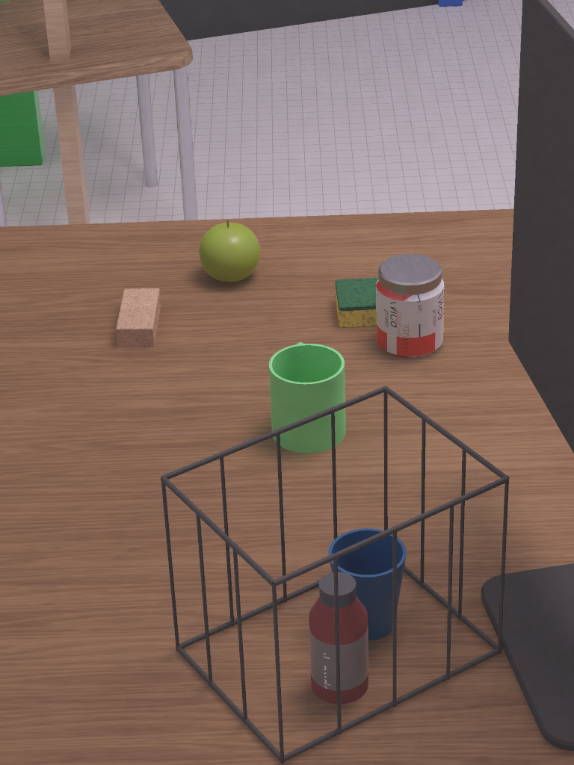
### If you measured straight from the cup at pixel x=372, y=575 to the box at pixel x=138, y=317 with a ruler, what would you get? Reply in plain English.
The distance of the cup at pixel x=372, y=575 from the box at pixel x=138, y=317 is about 1.9 ft.

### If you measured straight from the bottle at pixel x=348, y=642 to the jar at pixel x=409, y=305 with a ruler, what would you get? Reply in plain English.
The distance of the bottle at pixel x=348, y=642 from the jar at pixel x=409, y=305 is about 1.8 ft.

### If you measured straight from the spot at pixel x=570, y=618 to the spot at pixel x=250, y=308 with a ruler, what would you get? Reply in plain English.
The distance of the spot at pixel x=570, y=618 from the spot at pixel x=250, y=308 is about 2.1 ft.

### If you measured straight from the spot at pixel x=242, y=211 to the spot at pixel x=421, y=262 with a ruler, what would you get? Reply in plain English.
The distance of the spot at pixel x=242, y=211 from the spot at pixel x=421, y=262 is about 6.3 ft.

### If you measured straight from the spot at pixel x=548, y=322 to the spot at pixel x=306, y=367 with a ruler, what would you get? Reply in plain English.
The distance of the spot at pixel x=548, y=322 from the spot at pixel x=306, y=367 is about 1.1 ft.

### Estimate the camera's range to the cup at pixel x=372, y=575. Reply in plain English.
The cup at pixel x=372, y=575 has a depth from the camera of 4.8 ft.

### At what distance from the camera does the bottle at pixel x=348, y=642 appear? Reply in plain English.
Along the camera's viewing axis, the bottle at pixel x=348, y=642 is 4.7 ft out.

